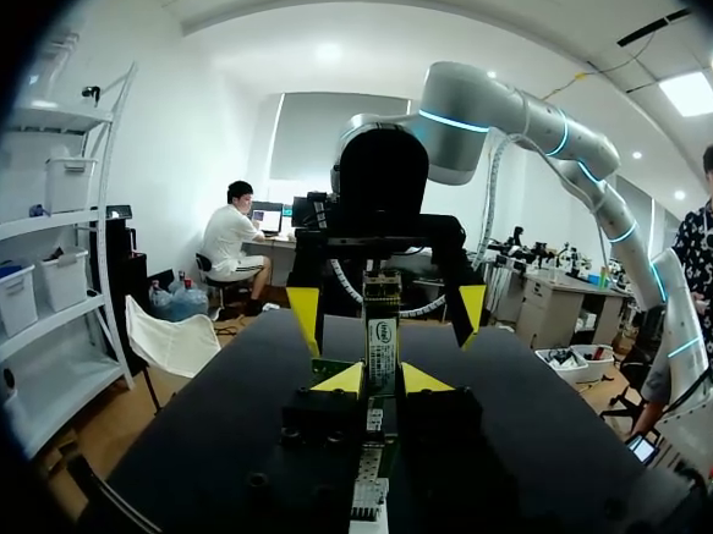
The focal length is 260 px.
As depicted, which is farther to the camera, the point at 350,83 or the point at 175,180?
the point at 350,83

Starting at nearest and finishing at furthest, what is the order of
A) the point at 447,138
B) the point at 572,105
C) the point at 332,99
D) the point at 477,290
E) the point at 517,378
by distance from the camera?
the point at 477,290
the point at 447,138
the point at 517,378
the point at 572,105
the point at 332,99

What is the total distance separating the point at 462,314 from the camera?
148 millimetres

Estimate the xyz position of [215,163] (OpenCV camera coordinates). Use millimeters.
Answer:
(-1604, -1152, 2414)

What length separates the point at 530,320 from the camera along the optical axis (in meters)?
1.662

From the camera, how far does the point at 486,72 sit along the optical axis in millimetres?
233

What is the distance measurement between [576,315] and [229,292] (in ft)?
10.727

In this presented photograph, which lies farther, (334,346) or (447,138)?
(334,346)

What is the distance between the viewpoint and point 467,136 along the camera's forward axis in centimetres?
27.2

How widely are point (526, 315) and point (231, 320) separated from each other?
2.552m

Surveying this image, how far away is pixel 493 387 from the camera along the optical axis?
1.227 ft

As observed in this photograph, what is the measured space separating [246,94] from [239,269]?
89.96 inches

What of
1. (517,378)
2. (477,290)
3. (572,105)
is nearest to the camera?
(477,290)

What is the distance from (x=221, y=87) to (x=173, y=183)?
1.244m

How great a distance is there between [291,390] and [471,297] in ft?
1.046

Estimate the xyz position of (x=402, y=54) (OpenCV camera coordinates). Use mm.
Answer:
(367, -1964, 1741)

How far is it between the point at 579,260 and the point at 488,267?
3.842 feet

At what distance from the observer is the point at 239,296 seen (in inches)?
103.39

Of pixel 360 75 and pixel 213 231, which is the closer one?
pixel 213 231

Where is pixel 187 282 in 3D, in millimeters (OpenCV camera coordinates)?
(-1286, 116, 1647)

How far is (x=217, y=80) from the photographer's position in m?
1.933

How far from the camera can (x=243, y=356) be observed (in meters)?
0.425

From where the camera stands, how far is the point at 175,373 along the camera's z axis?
60.7 cm
